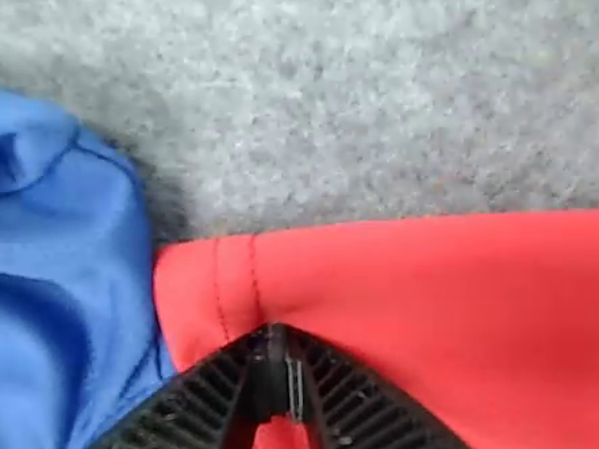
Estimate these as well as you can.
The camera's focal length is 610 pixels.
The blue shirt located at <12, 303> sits 11.4 cm from the camera.
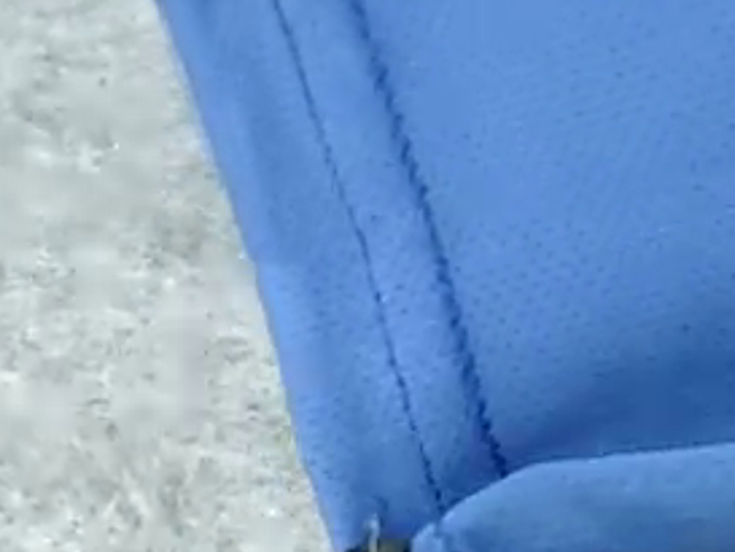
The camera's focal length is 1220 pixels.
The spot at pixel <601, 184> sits 11.9 cm from the camera.
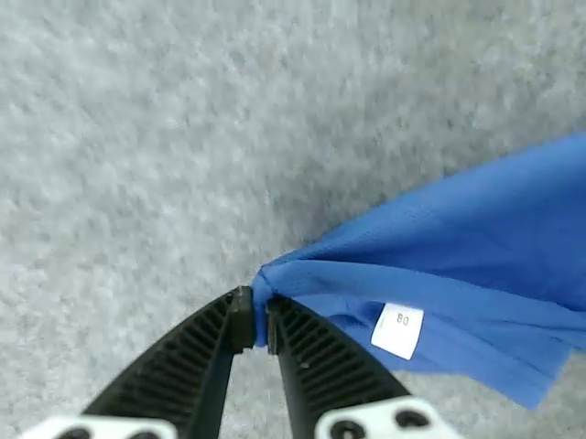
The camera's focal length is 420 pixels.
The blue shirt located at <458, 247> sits 14.7 cm from the camera.
